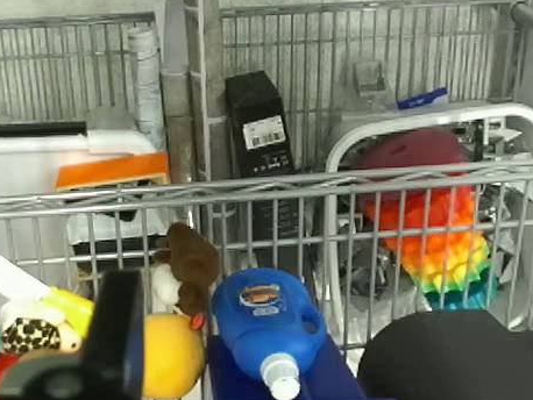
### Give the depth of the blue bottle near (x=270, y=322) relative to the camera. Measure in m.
0.598 m

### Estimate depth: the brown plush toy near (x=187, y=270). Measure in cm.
62.2 cm

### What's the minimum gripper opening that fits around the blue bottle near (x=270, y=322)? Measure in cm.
7.0 cm

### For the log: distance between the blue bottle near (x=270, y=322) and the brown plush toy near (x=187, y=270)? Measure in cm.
7.2 cm

